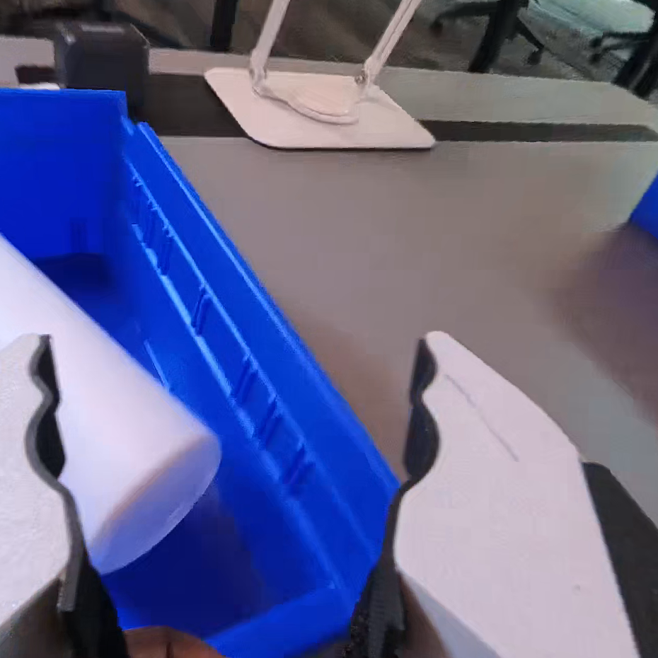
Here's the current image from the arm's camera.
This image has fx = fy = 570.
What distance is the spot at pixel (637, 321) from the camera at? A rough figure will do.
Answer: 52cm
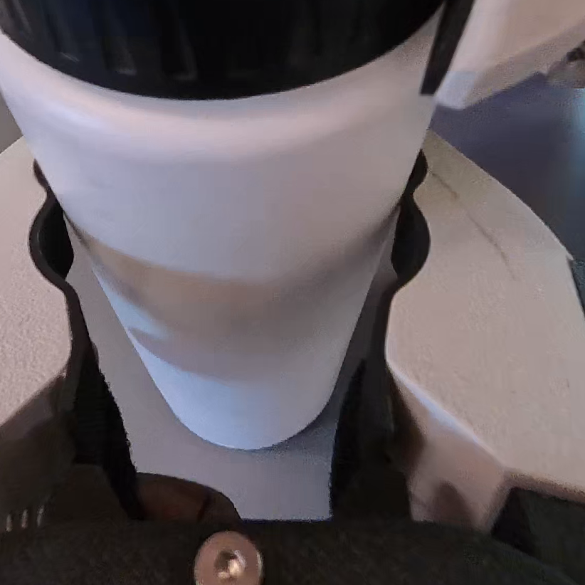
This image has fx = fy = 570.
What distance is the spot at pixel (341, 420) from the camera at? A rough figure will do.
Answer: 23cm
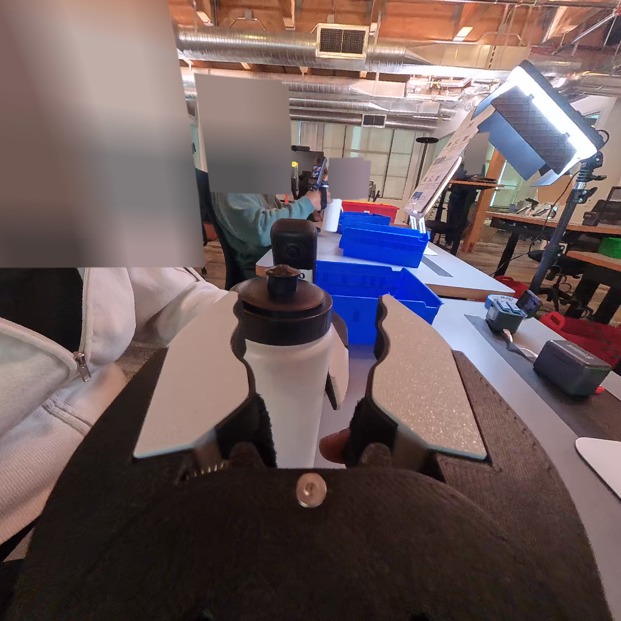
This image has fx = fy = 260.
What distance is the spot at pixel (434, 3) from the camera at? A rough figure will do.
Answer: 370cm
